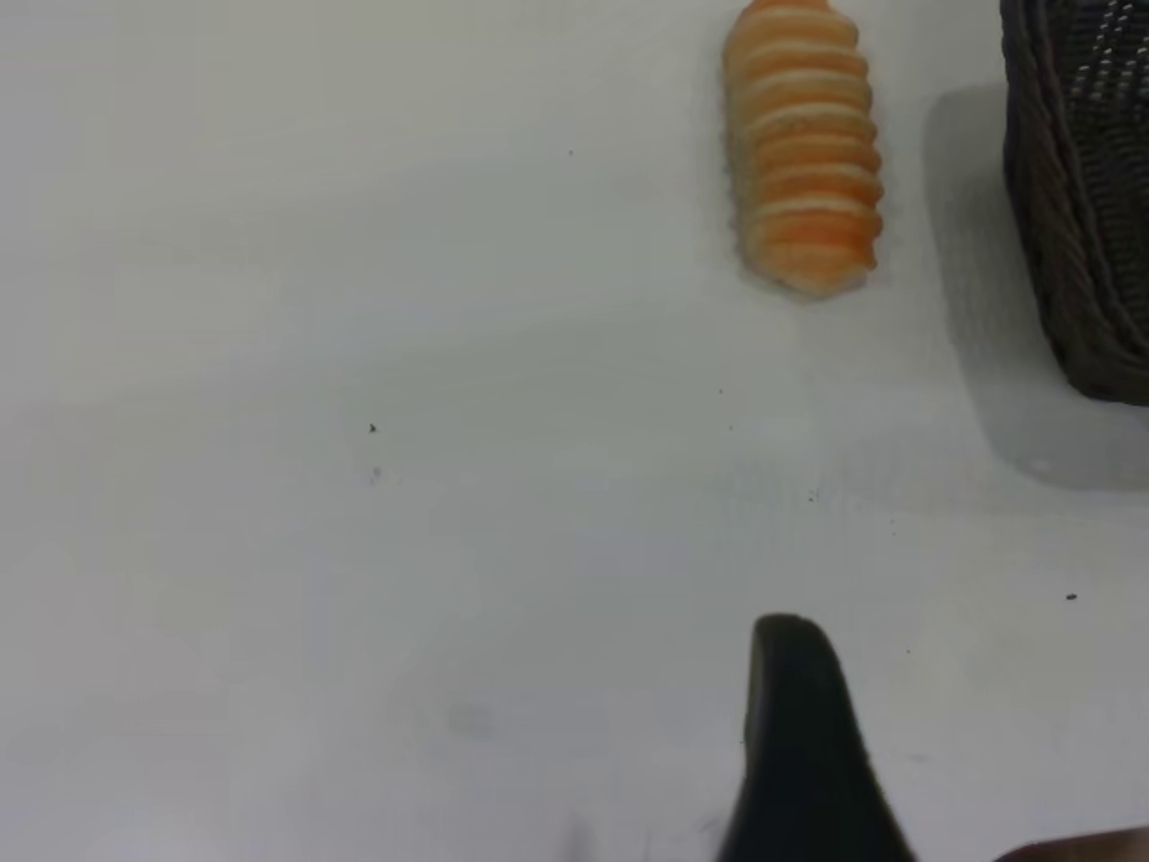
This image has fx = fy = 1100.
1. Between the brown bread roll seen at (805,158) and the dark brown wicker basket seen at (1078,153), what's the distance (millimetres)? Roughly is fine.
112 millimeters
